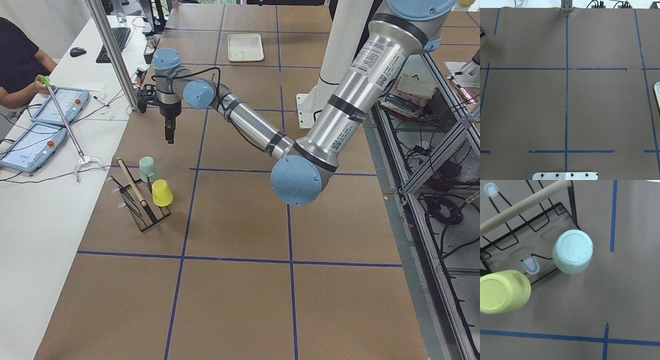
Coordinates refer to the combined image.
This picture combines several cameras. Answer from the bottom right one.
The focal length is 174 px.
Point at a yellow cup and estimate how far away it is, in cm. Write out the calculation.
Location: (500, 291)
Edges: (496, 272), (505, 312)
Span in pixels = √((505 - 496)² + (312 - 272)²) = 41 px
Actual span ≈ 6.0 cm
Depth = focal length × actual span / span in pixels = 174 × 6.0 / 41 = 25.5 cm
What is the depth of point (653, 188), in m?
0.450
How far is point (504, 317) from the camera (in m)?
0.395
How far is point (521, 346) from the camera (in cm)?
38.8
